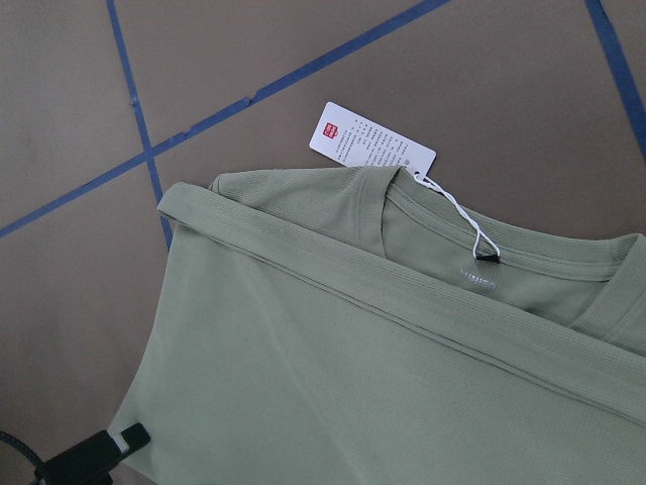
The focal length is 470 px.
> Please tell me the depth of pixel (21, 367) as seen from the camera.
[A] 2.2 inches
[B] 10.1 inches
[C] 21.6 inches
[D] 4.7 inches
[C] 21.6 inches
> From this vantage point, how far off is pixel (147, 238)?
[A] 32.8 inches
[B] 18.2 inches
[B] 18.2 inches
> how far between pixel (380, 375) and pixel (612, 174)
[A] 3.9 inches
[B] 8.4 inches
[B] 8.4 inches
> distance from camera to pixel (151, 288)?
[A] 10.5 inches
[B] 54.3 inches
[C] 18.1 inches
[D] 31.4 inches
[C] 18.1 inches
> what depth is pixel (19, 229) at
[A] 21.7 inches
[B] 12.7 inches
[A] 21.7 inches
